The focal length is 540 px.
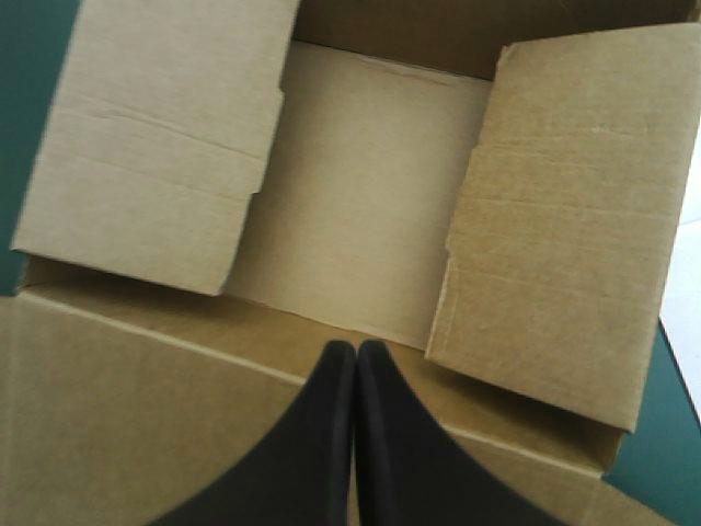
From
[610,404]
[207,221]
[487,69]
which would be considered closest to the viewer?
[610,404]

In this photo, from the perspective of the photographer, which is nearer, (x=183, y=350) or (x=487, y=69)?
(x=183, y=350)

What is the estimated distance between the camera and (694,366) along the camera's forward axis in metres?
0.332

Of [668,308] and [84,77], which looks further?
[668,308]

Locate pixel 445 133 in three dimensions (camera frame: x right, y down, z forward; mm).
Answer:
(63, -69, 356)

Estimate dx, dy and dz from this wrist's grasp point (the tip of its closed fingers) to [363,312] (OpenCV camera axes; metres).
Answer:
(0.007, 0.016, 0.223)

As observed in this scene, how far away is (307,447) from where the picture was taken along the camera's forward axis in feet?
0.254

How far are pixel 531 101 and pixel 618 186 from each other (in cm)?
6.3

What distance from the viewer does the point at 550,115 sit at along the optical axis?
0.787ft

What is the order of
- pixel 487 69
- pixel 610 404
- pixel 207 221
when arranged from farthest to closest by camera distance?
1. pixel 487 69
2. pixel 207 221
3. pixel 610 404

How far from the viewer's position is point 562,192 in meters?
0.223

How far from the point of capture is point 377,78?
0.367 meters

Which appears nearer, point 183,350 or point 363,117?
point 183,350

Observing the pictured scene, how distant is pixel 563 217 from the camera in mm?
219

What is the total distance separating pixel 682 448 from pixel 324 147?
284mm

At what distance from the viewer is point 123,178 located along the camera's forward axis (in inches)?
8.65

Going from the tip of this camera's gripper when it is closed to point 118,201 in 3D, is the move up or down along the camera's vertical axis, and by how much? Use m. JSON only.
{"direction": "up", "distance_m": 0.047}

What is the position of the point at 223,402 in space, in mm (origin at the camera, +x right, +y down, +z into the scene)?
(-48, 63, 208)

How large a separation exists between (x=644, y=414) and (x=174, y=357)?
0.894 ft

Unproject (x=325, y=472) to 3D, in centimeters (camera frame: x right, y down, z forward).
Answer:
(-0.3, 3.1, 7.1)

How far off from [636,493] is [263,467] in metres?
0.323

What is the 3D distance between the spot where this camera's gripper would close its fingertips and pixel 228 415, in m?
0.104

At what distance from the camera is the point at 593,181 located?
21.6cm

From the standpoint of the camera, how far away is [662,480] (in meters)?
0.315

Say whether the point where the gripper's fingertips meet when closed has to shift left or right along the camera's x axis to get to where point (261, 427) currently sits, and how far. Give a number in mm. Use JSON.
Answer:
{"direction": "left", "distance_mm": 35}

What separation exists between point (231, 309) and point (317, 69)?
176 mm

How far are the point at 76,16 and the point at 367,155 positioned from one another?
242 mm
